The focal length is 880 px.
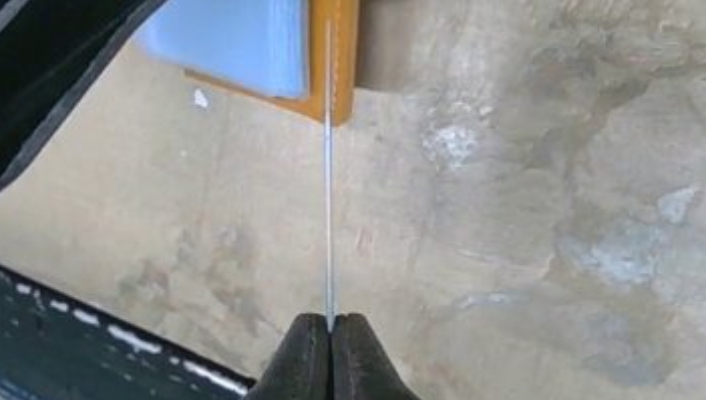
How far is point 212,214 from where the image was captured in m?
0.272

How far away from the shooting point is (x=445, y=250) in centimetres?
22.9

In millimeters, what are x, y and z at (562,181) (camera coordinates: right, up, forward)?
(48, 4, 204)

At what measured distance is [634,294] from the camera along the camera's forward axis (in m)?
0.205

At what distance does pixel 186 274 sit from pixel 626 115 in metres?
0.159

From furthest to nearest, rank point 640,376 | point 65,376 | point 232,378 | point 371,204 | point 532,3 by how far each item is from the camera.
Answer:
point 65,376
point 232,378
point 371,204
point 640,376
point 532,3

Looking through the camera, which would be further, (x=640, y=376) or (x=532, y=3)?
(x=640, y=376)

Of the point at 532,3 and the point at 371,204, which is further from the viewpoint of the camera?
the point at 371,204

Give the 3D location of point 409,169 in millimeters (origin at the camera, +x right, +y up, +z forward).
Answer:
(14, 8, 226)

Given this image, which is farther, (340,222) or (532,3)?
(340,222)

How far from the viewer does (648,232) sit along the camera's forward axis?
197 mm

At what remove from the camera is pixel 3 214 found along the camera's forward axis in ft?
1.105

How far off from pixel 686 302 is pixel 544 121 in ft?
0.172

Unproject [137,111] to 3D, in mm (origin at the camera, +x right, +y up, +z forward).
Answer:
(-67, 27, 272)

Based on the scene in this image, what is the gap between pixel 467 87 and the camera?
208 mm

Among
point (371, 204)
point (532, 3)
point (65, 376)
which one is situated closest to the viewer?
point (532, 3)

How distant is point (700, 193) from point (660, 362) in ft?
0.149

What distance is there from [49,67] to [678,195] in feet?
0.440

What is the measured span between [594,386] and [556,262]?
35 mm

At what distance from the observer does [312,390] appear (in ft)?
0.344

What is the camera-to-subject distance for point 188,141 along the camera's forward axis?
26.6cm

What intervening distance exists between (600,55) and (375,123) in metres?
0.061

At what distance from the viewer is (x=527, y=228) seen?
0.214m
